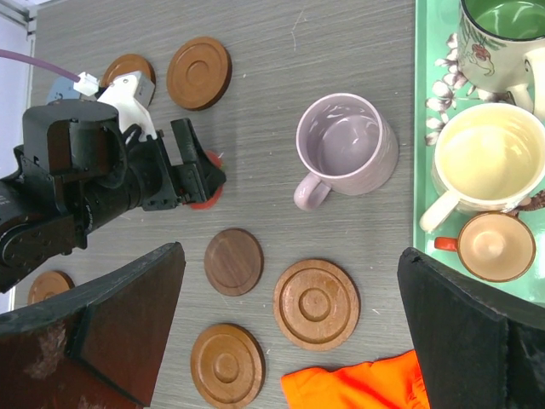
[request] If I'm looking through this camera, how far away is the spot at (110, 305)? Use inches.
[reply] 3.7 in
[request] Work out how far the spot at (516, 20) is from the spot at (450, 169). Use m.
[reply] 0.168 m
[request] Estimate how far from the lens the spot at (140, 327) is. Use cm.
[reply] 10.9 cm
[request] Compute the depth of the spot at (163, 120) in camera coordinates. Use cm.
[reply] 58.4 cm
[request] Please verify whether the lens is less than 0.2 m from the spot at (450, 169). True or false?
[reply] false
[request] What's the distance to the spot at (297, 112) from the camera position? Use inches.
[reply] 19.1 in
